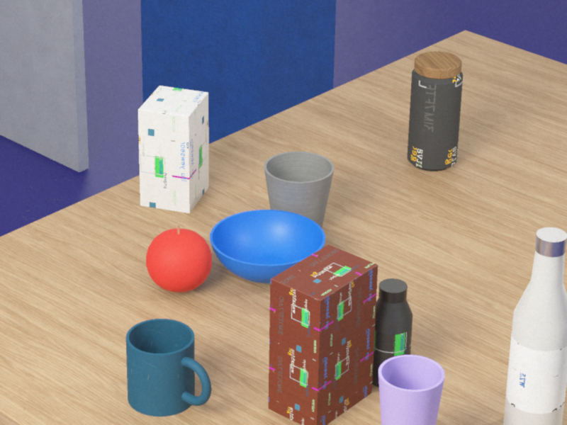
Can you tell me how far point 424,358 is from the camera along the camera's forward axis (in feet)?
5.76

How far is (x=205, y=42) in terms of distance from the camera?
381.1cm

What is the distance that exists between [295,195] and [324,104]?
1.375 feet

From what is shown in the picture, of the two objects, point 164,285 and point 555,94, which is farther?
point 555,94

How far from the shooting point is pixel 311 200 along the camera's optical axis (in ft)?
7.06

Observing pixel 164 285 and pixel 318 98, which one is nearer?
pixel 164 285

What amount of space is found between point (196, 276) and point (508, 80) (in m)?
0.78

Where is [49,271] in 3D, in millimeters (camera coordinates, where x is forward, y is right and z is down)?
(2104, -279, 71)

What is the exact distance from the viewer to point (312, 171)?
2.21 meters

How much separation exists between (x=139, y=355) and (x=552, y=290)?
1.394 feet

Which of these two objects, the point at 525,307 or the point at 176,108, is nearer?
the point at 525,307

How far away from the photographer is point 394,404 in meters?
1.72

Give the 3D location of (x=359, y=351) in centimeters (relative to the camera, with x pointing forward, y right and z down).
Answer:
(184.0, 7.9, 14.5)

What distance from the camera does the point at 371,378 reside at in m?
1.88

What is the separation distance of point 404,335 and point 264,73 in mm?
1914

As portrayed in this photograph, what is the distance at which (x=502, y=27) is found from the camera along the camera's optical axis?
5078 millimetres

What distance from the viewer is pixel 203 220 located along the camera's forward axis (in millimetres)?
2223
